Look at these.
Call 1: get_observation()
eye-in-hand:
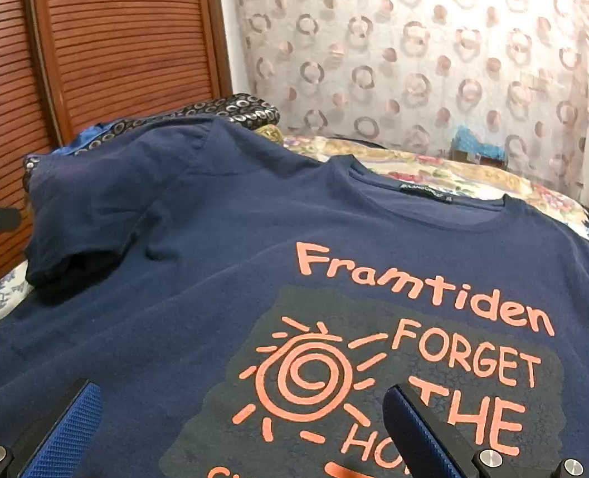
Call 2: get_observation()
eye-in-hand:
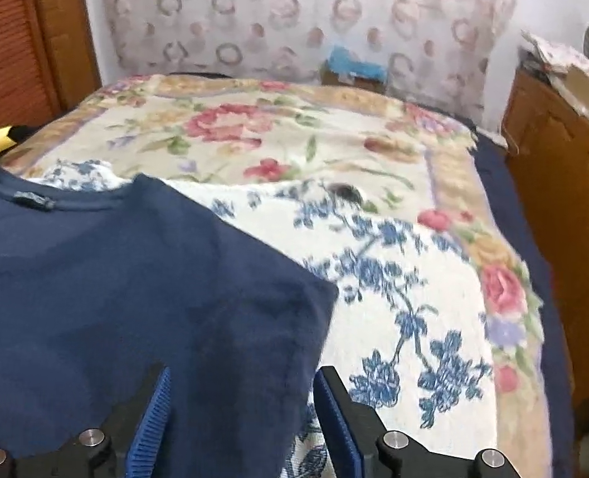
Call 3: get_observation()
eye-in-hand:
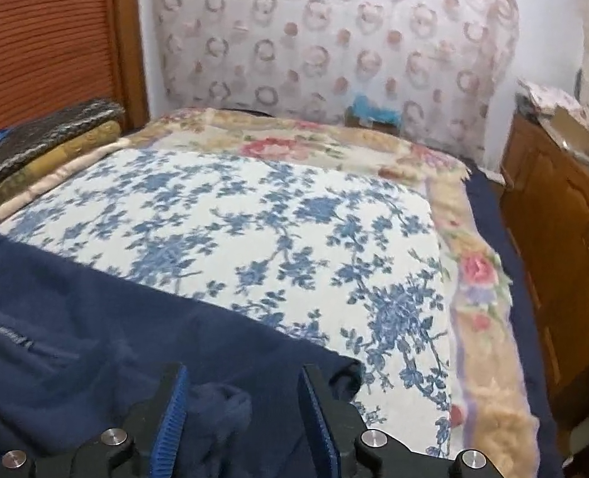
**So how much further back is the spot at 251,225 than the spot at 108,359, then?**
6.9 inches.

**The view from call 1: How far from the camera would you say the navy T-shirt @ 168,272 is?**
9.9 inches.

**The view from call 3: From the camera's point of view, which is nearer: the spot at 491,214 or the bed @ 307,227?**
The bed @ 307,227.

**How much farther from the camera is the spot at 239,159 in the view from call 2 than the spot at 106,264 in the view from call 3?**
18.6 inches.

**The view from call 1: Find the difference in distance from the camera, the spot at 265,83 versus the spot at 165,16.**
47.4 inches.

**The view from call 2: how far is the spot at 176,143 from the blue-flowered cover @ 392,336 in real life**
32.3 inches.

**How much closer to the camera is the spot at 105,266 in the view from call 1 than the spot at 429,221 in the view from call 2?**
16.6 inches.

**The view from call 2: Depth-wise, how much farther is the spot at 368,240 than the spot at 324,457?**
3.6 inches.

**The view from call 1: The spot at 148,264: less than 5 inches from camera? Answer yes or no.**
No.

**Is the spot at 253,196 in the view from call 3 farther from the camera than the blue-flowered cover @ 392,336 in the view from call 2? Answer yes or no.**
Yes.

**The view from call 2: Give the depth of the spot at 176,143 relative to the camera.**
33.1 inches.

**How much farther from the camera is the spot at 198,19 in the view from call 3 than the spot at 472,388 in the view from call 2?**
68.2 inches.

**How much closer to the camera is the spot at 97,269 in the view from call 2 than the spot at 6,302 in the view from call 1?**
2.0 inches.

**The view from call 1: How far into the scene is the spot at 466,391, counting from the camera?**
5.9 inches.

